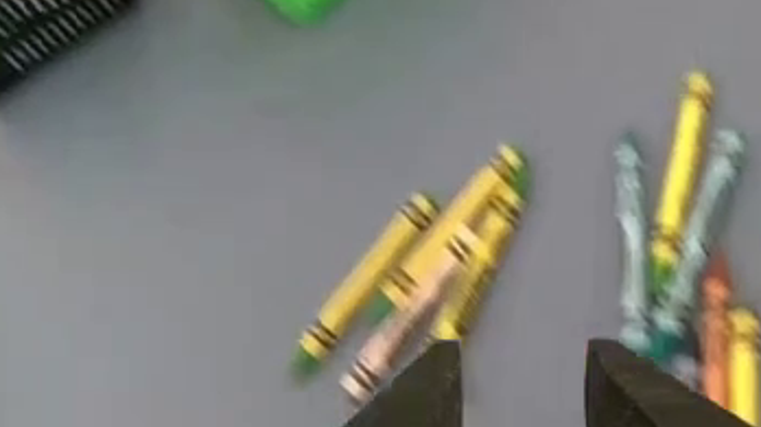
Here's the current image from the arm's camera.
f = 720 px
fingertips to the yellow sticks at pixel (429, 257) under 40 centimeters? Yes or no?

Yes.

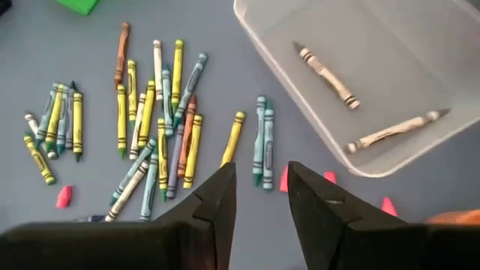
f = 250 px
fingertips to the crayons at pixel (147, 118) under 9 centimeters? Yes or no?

No.

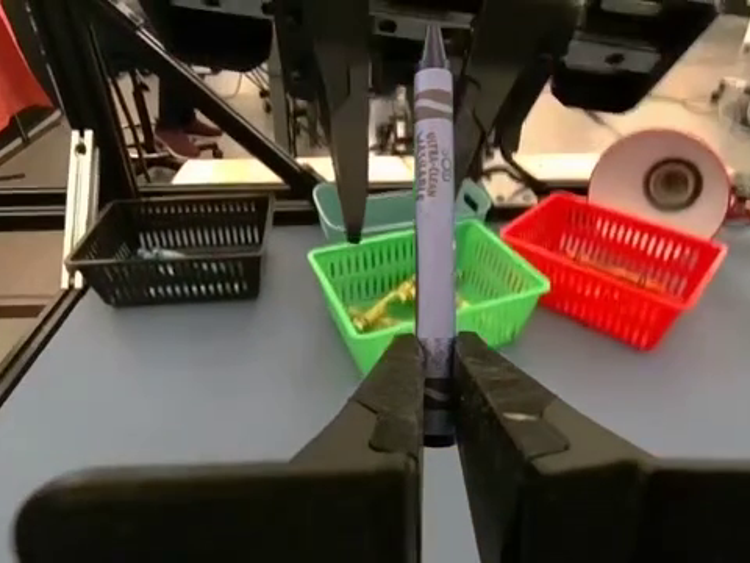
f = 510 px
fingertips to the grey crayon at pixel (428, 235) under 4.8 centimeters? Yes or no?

Yes.

